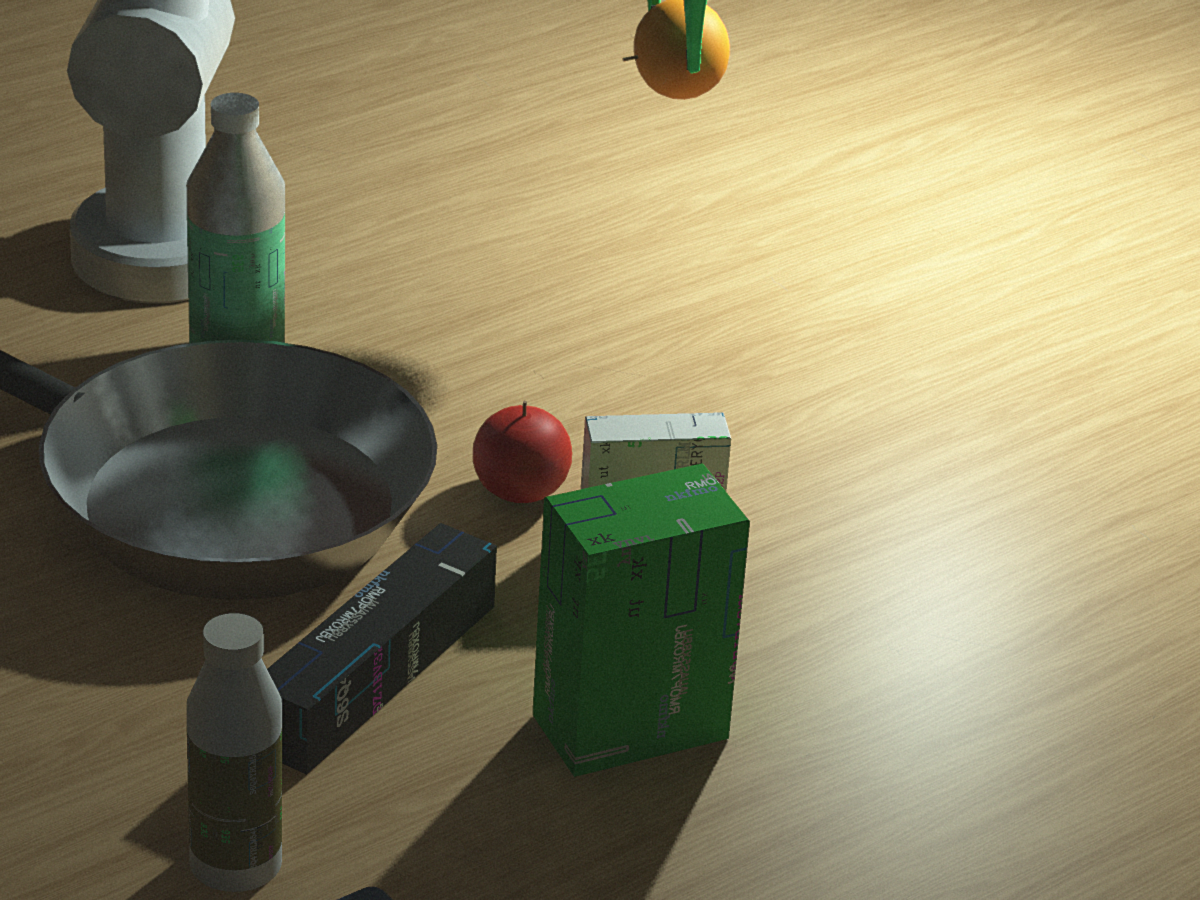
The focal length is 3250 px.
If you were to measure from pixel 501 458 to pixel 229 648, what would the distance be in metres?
0.385

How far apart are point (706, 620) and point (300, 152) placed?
723 millimetres

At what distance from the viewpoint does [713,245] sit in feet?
7.510

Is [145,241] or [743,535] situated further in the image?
[145,241]

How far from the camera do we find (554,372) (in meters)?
2.141

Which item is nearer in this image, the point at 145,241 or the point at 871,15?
the point at 145,241

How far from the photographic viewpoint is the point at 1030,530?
6.627 ft

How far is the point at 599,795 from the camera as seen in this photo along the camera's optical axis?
178.7 centimetres

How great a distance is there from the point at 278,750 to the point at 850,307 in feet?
2.285

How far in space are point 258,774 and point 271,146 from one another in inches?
31.80

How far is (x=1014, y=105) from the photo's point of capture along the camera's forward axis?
2489mm

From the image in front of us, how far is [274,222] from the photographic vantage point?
2.053m

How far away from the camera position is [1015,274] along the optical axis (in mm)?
2278

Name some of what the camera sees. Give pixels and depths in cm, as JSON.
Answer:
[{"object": "box", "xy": [381, 641], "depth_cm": 181.5}, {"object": "pan", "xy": [232, 463], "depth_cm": 202.6}]

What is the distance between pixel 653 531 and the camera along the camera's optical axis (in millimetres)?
1735

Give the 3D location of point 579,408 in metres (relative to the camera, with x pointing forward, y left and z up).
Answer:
(2.107, 0.013, 0.027)

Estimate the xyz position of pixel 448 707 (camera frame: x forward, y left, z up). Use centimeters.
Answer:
(184.3, 8.6, -14.6)

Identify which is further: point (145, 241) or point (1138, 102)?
point (1138, 102)
